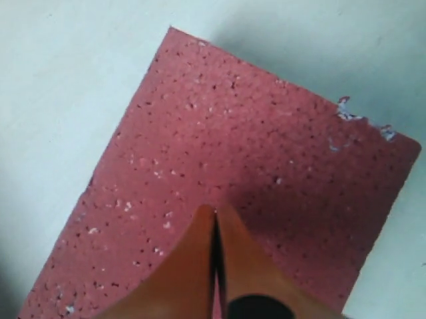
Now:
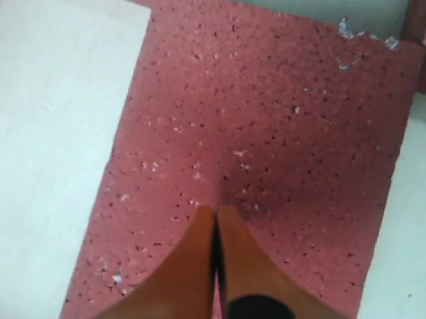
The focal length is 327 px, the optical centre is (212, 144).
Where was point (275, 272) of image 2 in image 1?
on the gripper
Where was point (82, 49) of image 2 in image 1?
out of view
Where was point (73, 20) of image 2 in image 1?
out of view
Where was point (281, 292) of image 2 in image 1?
on the gripper
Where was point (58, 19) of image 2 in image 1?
out of view
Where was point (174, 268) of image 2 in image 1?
on the gripper
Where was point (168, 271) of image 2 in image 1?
on the gripper
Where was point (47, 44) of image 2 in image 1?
out of view
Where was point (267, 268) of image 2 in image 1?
on the gripper
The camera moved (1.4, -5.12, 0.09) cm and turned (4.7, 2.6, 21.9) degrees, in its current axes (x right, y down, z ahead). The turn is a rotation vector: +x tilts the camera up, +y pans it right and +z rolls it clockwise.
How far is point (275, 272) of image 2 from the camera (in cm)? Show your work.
In image 1: it moves with the camera, so can't triangulate
Depth by eye ≈ 7.4 cm
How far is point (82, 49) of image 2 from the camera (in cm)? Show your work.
In image 1: out of view, so can't triangulate
Depth by eye ≈ 21.7 cm
